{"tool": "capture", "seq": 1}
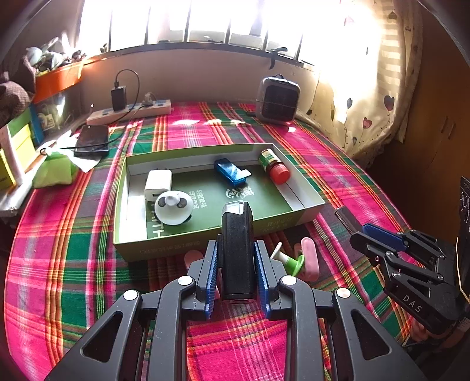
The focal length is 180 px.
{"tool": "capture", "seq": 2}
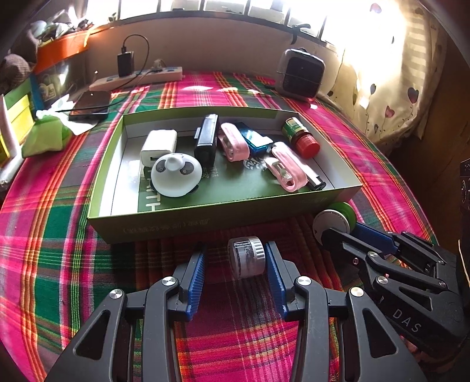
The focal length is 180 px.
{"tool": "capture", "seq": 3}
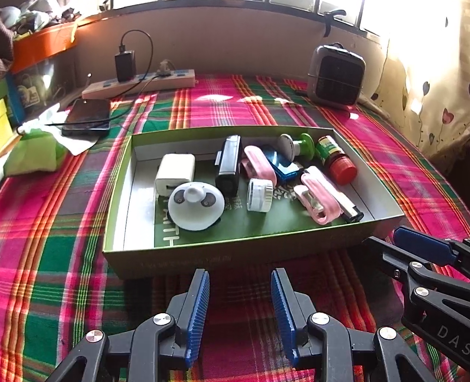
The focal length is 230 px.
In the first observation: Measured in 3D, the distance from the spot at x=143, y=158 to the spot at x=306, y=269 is 25.1 cm.
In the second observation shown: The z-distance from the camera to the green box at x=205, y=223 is 12.3 cm.
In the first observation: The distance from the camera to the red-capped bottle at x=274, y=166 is 26.5 cm.
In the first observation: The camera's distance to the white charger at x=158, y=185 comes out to 20.9 cm.
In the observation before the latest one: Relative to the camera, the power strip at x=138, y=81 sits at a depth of 32.8 cm.
